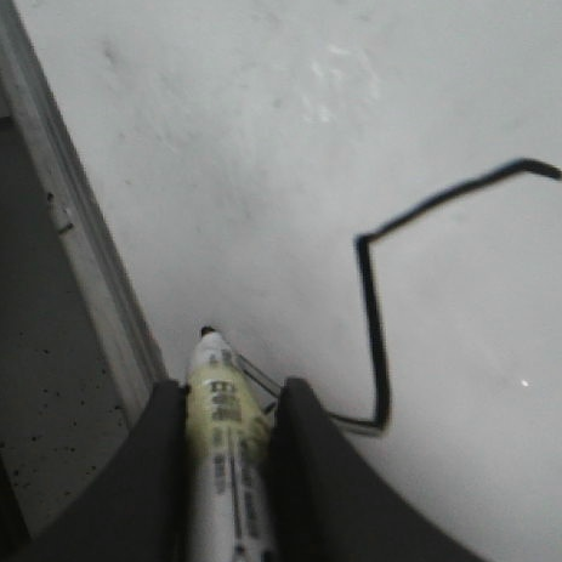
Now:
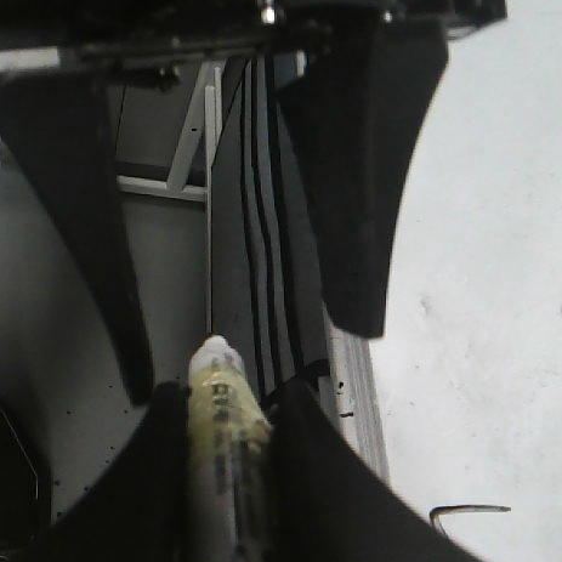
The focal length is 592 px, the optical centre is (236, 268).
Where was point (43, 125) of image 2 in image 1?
moved
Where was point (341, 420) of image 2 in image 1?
[62, 240]
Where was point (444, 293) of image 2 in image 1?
[126, 31]
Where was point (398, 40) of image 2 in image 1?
out of view
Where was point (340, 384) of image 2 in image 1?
[49, 195]
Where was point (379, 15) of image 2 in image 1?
out of view
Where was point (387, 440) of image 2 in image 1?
[113, 236]
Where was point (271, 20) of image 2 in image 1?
moved
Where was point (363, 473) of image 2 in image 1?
on the gripper
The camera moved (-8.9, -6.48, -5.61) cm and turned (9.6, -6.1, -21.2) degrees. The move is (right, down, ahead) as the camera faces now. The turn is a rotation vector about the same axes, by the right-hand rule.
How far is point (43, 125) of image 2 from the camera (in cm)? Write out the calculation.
Match in image 1: it moved, so can't triangulate
Depth ≈ 12.2 cm
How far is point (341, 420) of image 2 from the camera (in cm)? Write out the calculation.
Match in image 1: (62, 240)
Lens distortion: small
With the camera's turn undone = (62, 240) rotated by (-9.6, 6.1, 21.2) degrees = (131, 289)
Disparity in x = 131 - 341 = -210 px
Pixels from centre = 131 - 236 = -105 px
Depth = (focal length × move right - pixels from centre × move ahead) / disparity = (592 × (-8.9) - (-105) × (-5.61)) / (-210) = (-5268.8 - 589.05) / (-210) = -5857.85 / (-210) = 27.9 cm
